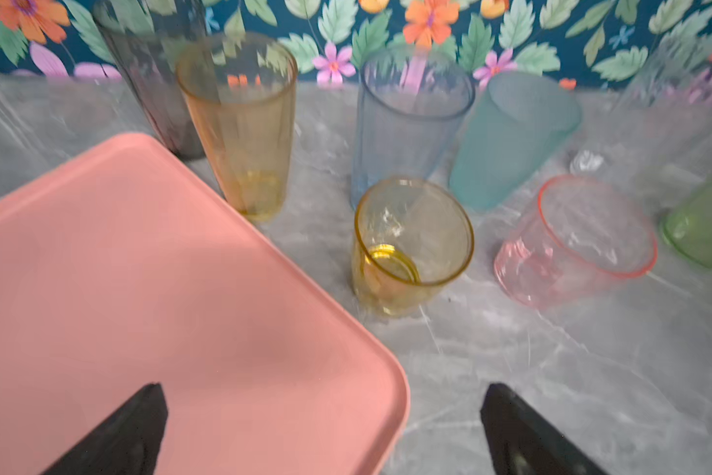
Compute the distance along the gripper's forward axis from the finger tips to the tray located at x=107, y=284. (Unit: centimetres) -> I'd say 17.0 centimetres.
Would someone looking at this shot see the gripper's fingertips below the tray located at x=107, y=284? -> Yes.
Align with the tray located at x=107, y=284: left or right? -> Left, I think.
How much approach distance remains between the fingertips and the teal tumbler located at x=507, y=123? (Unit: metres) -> 0.203 metres.
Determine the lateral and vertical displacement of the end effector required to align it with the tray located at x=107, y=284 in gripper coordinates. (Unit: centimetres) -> In the tool frame, pointing the fingers straight at the tray located at x=107, y=284 calls for a shift of 18.8 centimetres to the left and 8.9 centimetres down.
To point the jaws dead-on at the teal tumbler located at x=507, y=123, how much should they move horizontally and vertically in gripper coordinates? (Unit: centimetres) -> It's 14.8 centimetres to the right and 3.1 centimetres up.
